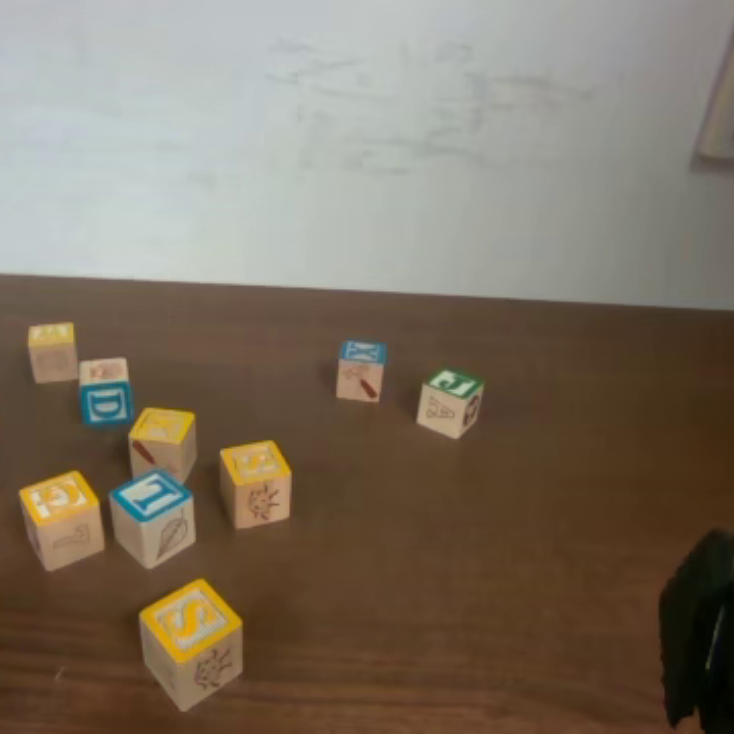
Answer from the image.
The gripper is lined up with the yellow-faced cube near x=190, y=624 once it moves 4.0 centimetres to the left and 12.8 centimetres down.
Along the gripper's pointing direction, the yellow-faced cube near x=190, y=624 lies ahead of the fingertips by 12.0 centimetres.
